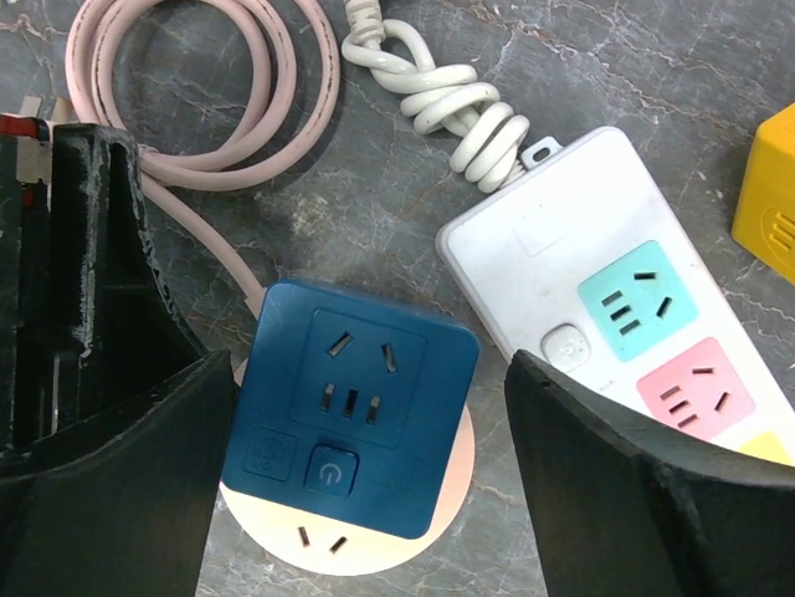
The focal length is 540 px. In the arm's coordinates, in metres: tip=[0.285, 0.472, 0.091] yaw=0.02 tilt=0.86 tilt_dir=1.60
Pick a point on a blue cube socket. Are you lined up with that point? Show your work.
Blue cube socket: pixel (362, 361)
Spot straight below the gripper: (370, 360)
Error right in the image ≈ -0.002 m
Error up in the image ≈ 0.001 m
Image right, in the arm's axes = (cos(yaw), sin(yaw)) = (cos(0.02), sin(0.02)) = (1.000, 0.020)
Image up, in the arm's axes = (-sin(yaw), cos(yaw)) = (-0.020, 1.000)
Move = error right × image right + error up × image up = -0.002 × (1.000, 0.020) + 0.001 × (-0.020, 1.000) = (-0.002, 0.001) m
New position = tip + move = (0.285, 0.472) + (-0.002, 0.001) = (0.283, 0.473) m
Length of the move = √((-0.002)² + 0.001²) = 0.002 m
Lined up (within 0.02 m)? 0.002 < 0.02, so yes
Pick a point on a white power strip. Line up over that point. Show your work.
White power strip: pixel (570, 255)
Spot straight below the gripper: (370, 360)
Error right in the image ≈ 0.072 m
Error up in the image ≈ 0.032 m
Image right, in the arm's axes = (cos(yaw), sin(yaw)) = (cos(0.02), sin(0.02)) = (1.000, 0.020)
Image up, in the arm's axes = (-sin(yaw), cos(yaw)) = (-0.020, 1.000)
Move = error right × image right + error up × image up = 0.072 × (1.000, 0.020) + 0.032 × (-0.020, 1.000) = (0.071, 0.033) m
New position = tip + move = (0.285, 0.472) + (0.071, 0.033) = (0.356, 0.505) m
Length of the move = √(0.071² + 0.033²) = 0.078 m
Lined up to begin with (within 0.02 m)? 0.078 ≥ 0.02, so no
